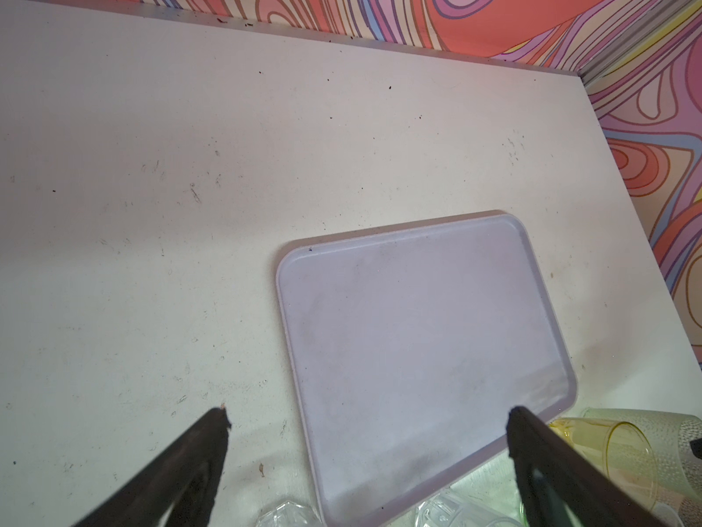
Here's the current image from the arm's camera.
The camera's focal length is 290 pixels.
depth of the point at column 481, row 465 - 0.33m.
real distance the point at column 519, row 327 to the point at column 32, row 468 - 0.51m.
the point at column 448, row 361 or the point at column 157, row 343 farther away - The point at column 448, row 361.
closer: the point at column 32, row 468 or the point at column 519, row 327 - The point at column 32, row 468.
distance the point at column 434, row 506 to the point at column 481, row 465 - 0.07m.
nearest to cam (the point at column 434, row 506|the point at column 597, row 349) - The point at column 434, row 506.
